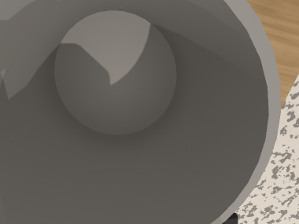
(1) In terms of depth, which comes first from the camera: the mug seen at (x=93, y=99) or pixel (x=170, y=195)? Answer in a sentence.
Solution: Pixel (x=170, y=195) is nearer the lens.
(2) Camera distance of pixel (x=89, y=93)? Tell me briefly.
Solution: Roughly 143 mm.
(3) need distance pixel (x=151, y=133) to the mug seen at (x=93, y=99)
Tell me briefly.
Solution: About 46 mm apart.
(4) how far is pixel (x=178, y=34) from pixel (x=56, y=78) in real life
Answer in a sentence.
Solution: I'd say 83 mm.
(5) Checking: how far is pixel (x=56, y=78) from my camera right now? Tell me briefly.
Solution: Estimated at 137 mm.
(6) What's the camera depth reading for pixel (x=151, y=133)? Answer in a sentence.
Solution: The camera is 143 mm from pixel (x=151, y=133).
